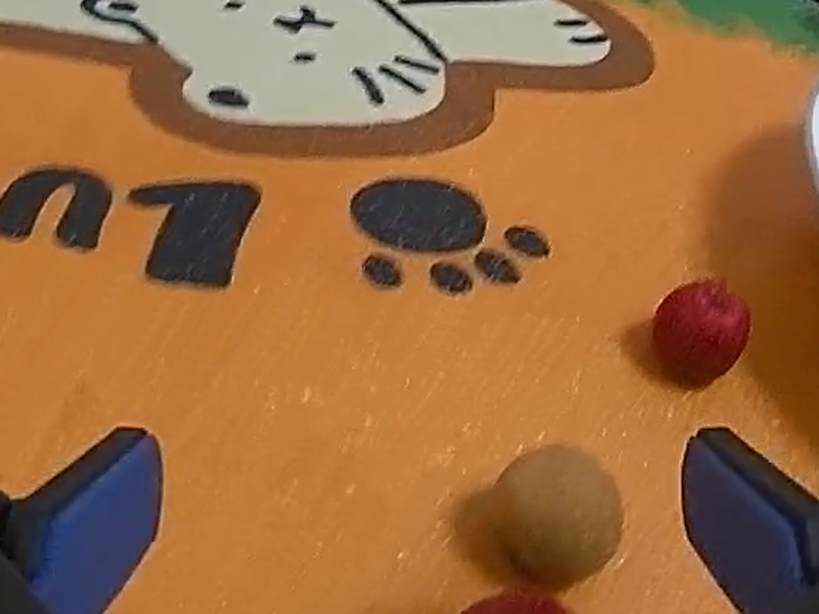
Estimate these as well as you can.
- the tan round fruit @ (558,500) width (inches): 1.0
